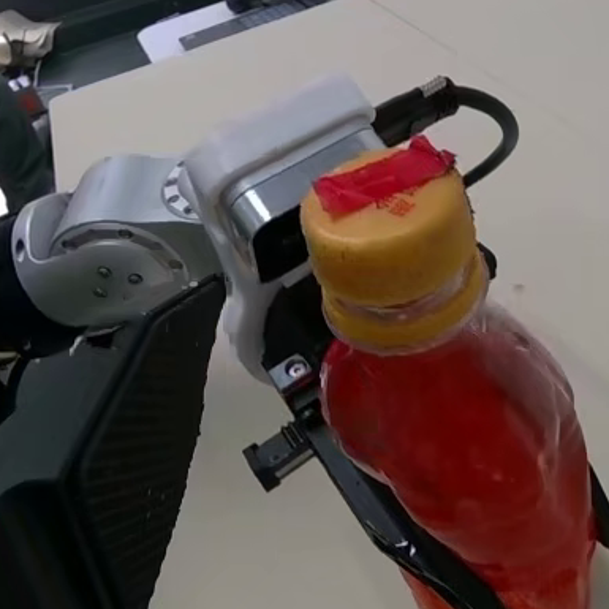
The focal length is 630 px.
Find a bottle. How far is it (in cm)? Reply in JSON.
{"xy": [446, 400], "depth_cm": 11.2}
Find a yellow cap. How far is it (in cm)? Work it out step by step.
Pixel: (389, 253)
Edge pixels: (316, 276), (475, 242)
Size in the image = √((475 − 316)² + (276 − 242)²) = 163 px
Actual size ≈ 2.5 cm
Depth = focal length × actual size ÷ size in the image = 630 × 2.5 ÷ 163 = 9.7 cm
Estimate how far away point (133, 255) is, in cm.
22.7
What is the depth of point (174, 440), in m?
0.08
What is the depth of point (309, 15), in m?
0.74
